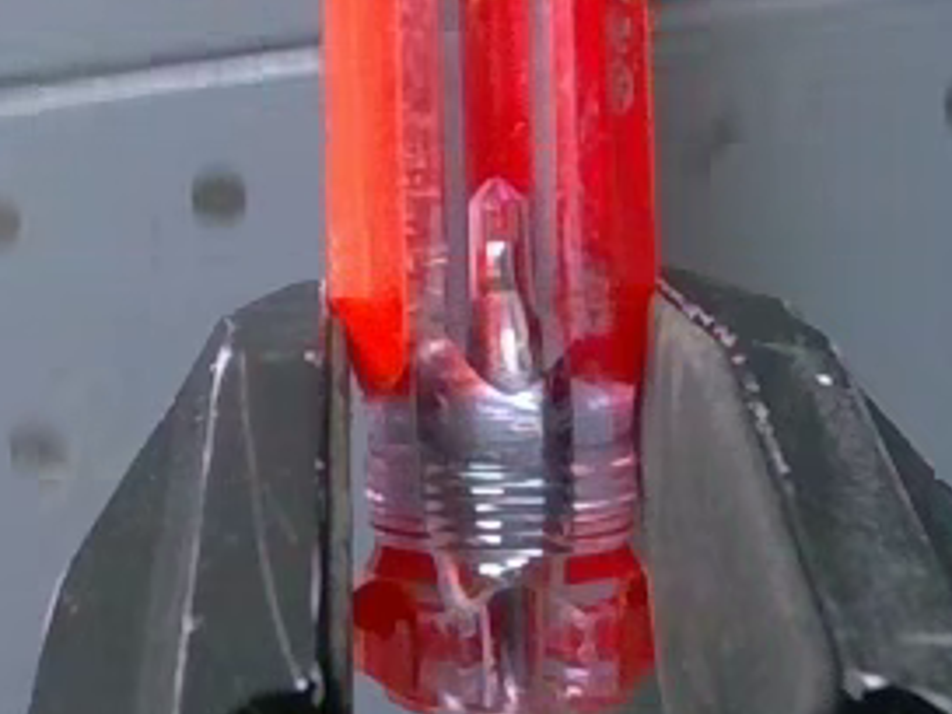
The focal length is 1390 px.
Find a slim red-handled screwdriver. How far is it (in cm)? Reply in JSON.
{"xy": [495, 253], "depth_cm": 9.5}
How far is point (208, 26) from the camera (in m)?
0.152
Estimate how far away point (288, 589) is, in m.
0.067
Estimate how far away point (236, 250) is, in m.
0.154
